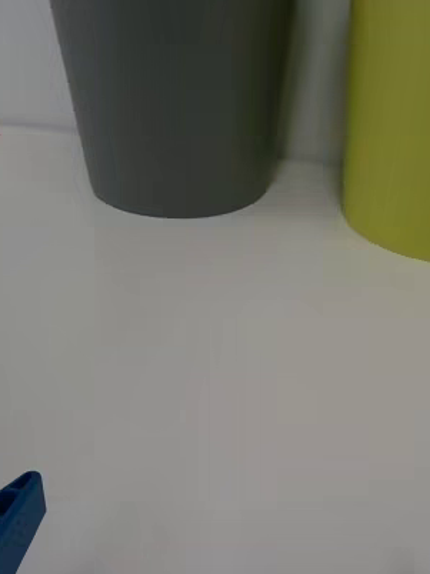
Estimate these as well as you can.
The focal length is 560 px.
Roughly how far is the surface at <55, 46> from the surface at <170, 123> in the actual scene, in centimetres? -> 25.7
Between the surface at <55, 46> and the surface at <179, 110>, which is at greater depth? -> surface at <55, 46>
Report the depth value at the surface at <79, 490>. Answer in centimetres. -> 22.9
